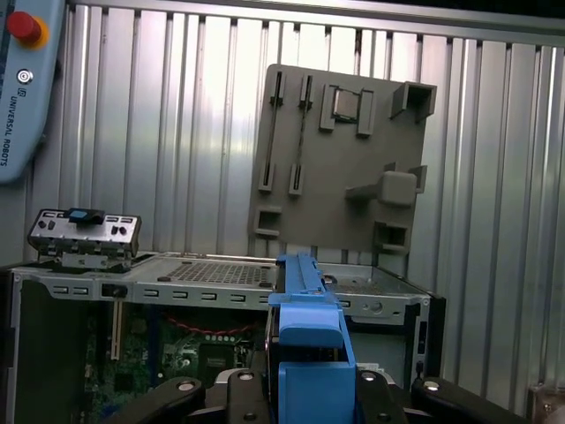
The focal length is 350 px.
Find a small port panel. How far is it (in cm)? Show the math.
Pixel: (84, 232)
Endpoints: (29, 233), (137, 243)
Span in pixels = √((137 - 29)² + (243 - 233)²) = 108 px
Physical span ≈ 9.1 cm
Depth = focal length × physical span / span in pixels = 350 × 9.1 / 108 = 29.5 cm
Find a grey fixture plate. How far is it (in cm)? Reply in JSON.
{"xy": [339, 168], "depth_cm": 43.4}
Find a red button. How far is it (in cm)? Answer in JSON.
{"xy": [26, 29], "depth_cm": 37.2}
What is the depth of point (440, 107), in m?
0.45
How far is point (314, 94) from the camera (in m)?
0.43
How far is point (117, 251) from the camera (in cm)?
30.8
